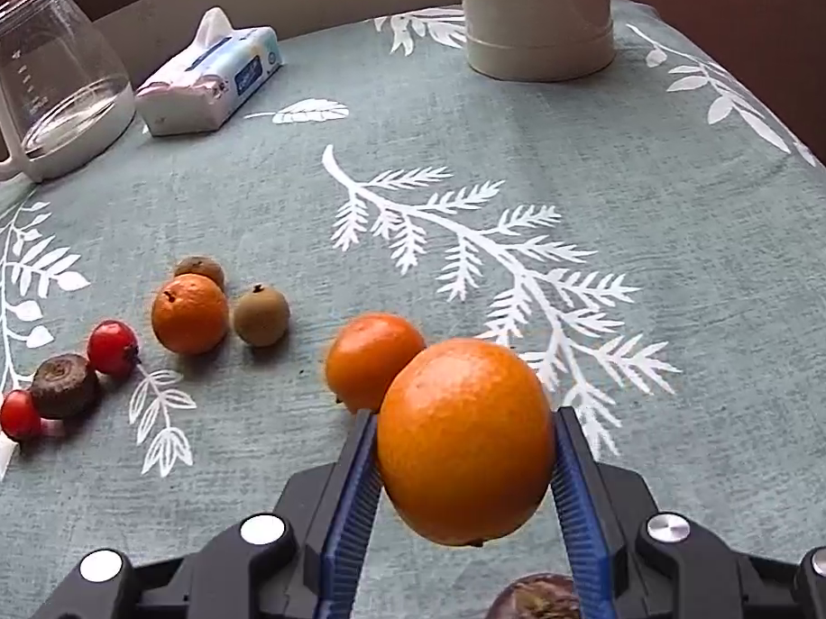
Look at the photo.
Operator: Towing the small orange at (463, 437) and the smooth orange at (188, 311) away from the lens together, is the smooth orange at (188, 311) the trailing one?
Robot: No.
Operator: Suppose the image is cut in two down the middle and only the left piece is saved. Is the smooth orange at (188, 311) in the saved piece?
Robot: Yes.
Operator: Would shoving the smooth orange at (188, 311) leftward bring it closer to the middle of the picture?
Robot: No.
Operator: If the screen darkens row by row starting at the top, which of the smooth orange at (188, 311) or the small orange at (463, 437) goes dark first?
Robot: The smooth orange.
Operator: Leaving out the nearer of the smooth orange at (188, 311) and the small orange at (463, 437) to the camera, is the small orange at (463, 437) the one left?
Robot: No.
